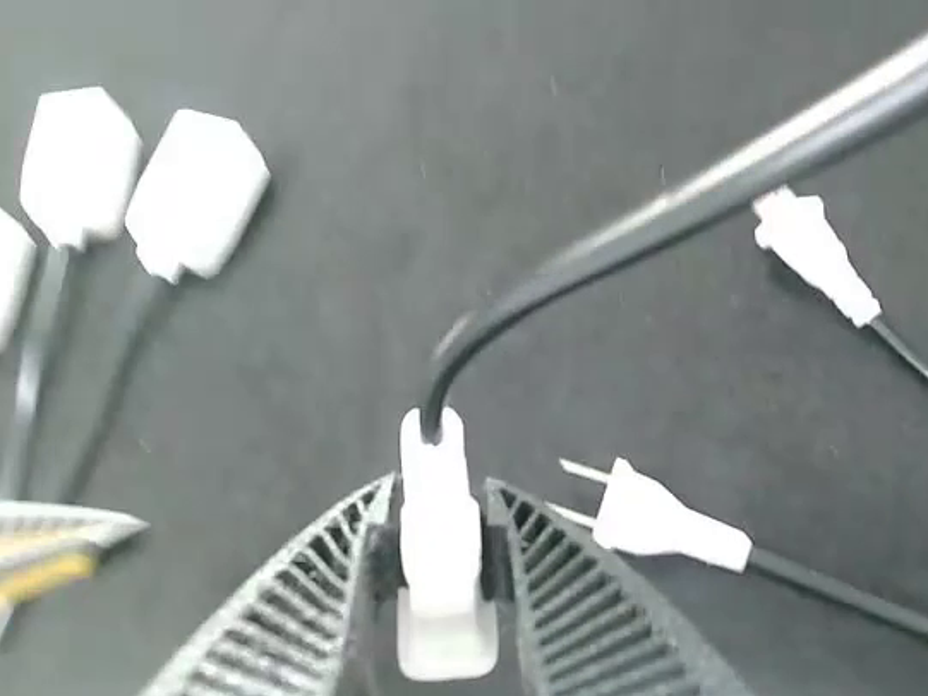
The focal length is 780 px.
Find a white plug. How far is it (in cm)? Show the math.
Location: (204, 179)
Edges: (157, 275), (234, 121)
Apparent size = sqrt((234 - 157)^2 + (275 - 121)^2) = 172 px
Real size: about 6.2 cm
Distance from the camera = focal length * real size / apparent size = 780 * 6.2 / 172 = 28.1 cm
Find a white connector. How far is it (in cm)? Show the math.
Location: (448, 638)
Edges: (400, 544), (481, 544)
Apparent size = 481 - 400 = 81 px
Real size: about 1.2 cm
Distance from the camera = focal length * real size / apparent size = 780 * 1.2 / 81 = 11.6 cm
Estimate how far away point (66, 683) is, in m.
0.230
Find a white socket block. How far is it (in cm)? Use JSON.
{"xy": [83, 155], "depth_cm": 29.3}
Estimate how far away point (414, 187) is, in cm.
28.1
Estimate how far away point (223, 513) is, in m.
0.242
